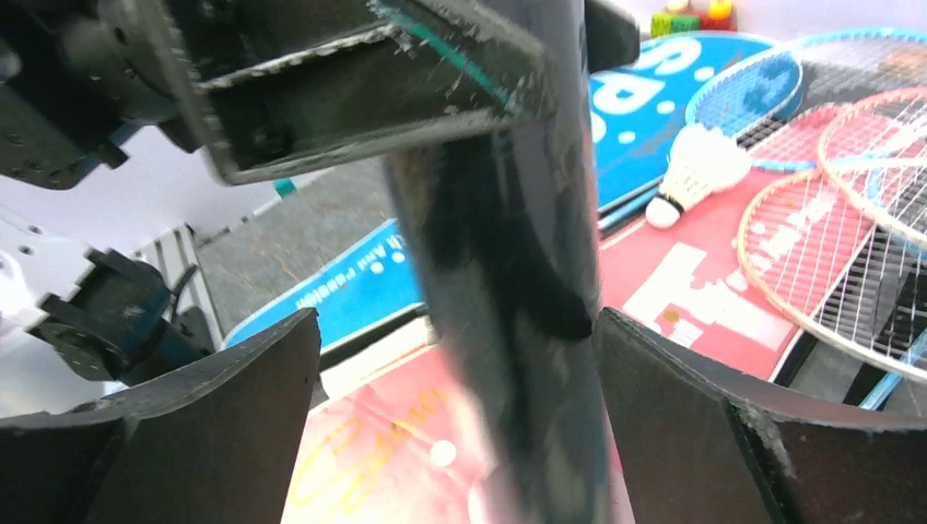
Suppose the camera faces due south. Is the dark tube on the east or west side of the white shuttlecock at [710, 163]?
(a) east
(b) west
a
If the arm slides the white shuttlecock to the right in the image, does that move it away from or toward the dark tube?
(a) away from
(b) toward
a
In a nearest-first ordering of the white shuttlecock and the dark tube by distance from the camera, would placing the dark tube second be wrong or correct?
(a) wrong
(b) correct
a
